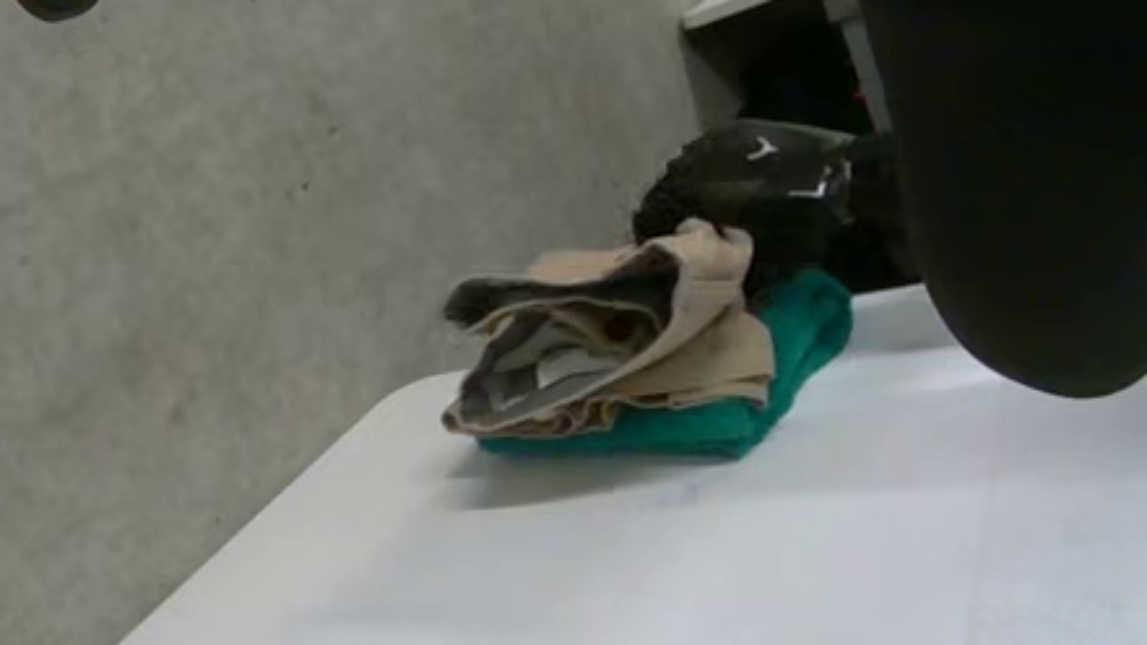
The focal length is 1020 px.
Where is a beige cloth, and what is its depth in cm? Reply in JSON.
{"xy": [641, 326], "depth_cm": 57.7}
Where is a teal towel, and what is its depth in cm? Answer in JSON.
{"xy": [807, 313], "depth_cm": 63.5}
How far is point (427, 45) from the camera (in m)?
1.137
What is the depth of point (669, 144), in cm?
159.5
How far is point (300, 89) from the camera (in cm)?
96.3
